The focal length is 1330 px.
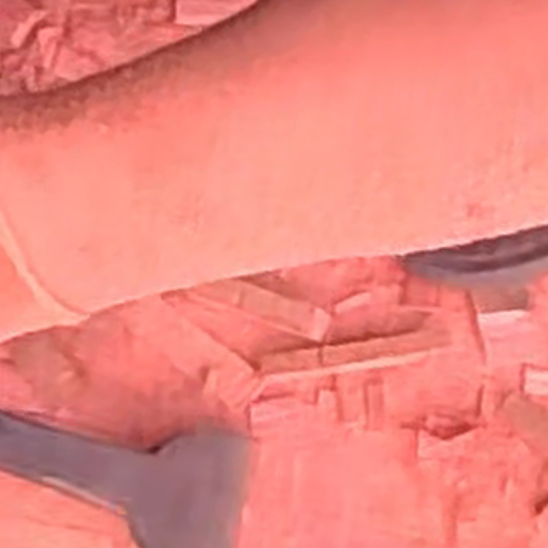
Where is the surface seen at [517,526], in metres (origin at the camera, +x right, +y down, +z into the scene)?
(0.081, 0.084, 0.443)

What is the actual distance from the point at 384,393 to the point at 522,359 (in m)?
0.050

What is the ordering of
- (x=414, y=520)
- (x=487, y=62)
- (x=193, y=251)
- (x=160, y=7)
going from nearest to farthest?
1. (x=487, y=62)
2. (x=193, y=251)
3. (x=414, y=520)
4. (x=160, y=7)

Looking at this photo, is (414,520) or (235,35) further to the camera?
(414,520)

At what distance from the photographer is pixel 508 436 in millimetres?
454

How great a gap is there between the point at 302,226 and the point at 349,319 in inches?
7.26

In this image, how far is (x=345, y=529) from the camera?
0.449 metres

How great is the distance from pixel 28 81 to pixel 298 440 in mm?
164

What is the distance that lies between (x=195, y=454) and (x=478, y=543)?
0.100 metres

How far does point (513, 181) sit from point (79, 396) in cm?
23.1

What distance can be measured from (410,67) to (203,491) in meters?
0.210

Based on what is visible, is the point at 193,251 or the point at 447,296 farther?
the point at 447,296

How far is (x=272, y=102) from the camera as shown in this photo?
0.275 metres

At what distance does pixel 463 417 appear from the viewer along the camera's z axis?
18.04 inches

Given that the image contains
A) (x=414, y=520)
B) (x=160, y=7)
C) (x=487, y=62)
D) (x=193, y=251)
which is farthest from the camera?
(x=160, y=7)

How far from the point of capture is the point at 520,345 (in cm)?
46.4

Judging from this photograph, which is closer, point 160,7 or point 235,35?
point 235,35

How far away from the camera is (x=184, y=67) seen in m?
0.283

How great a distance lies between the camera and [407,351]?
0.459 metres

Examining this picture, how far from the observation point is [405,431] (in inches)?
17.93

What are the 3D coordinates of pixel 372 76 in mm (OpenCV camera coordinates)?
(20, -40, 271)

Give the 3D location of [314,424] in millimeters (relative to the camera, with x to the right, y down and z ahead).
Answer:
(14, 52, 458)

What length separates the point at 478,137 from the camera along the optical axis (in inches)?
10.53
